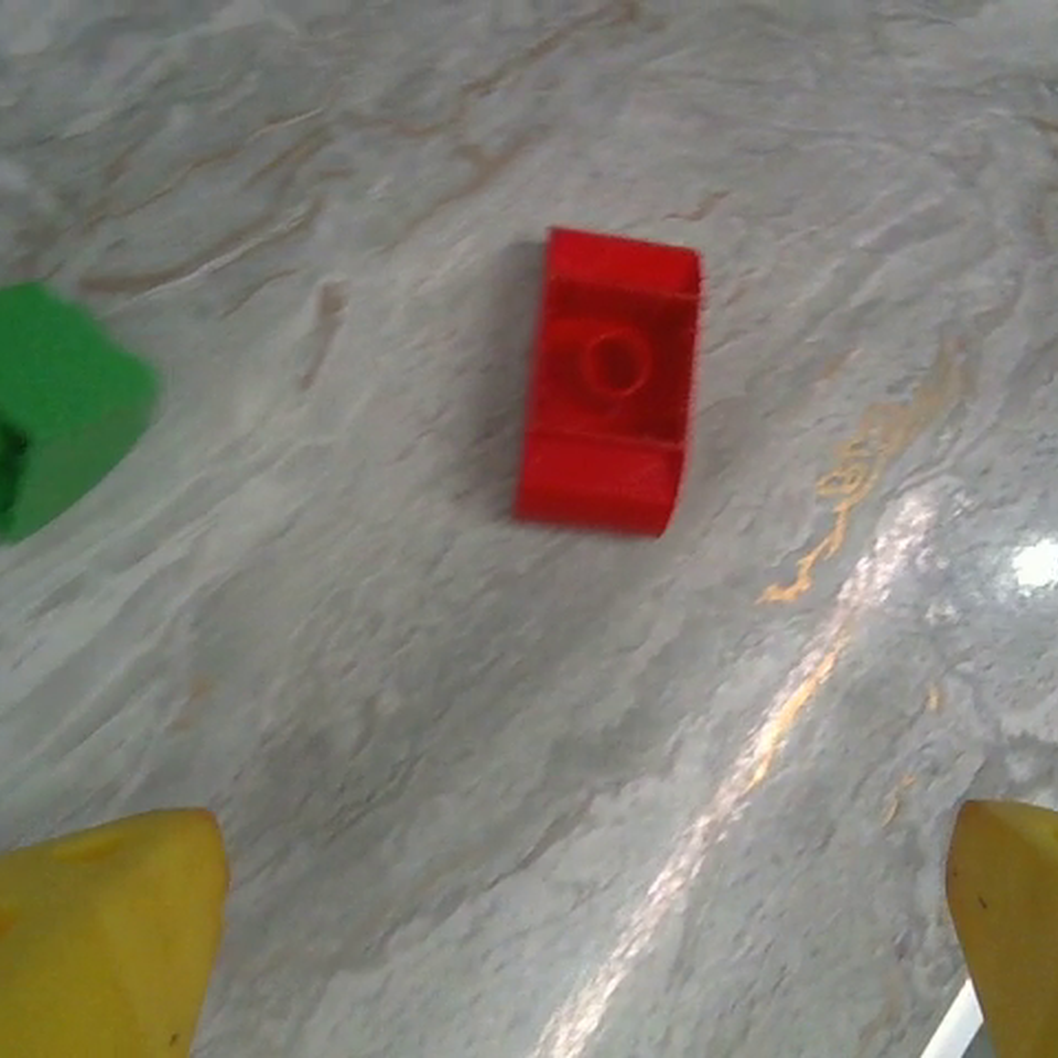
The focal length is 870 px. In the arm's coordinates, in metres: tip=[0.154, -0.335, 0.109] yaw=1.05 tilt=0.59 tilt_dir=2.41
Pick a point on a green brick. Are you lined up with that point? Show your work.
Green brick: pixel (14, 404)
Where the gripper would land: (525, 752)
Offset right in the picture ≈ -0.089 m
Offset up in the picture ≈ 0.063 m
Picture right, in the arm's axes = (cos(yaw), sin(yaw)) = (cos(1.05), sin(1.05)) = (0.498, 0.867)
Picture up, in the arm's axes = (-sin(yaw), cos(yaw)) = (-0.867, 0.498)
Move = offset right · picture right + offset up · picture up = -0.089 · (0.498, 0.867) + 0.063 · (-0.867, 0.498) = (-0.099, -0.046) m
Target = tip + move = (0.154, -0.335) + (-0.099, -0.046) = (0.055, -0.381) m
Distance to move = √((-0.099)² + (-0.046)²) = 0.109 m
Lined up (within 0.02 m)? 0.109 ≥ 0.02, so no
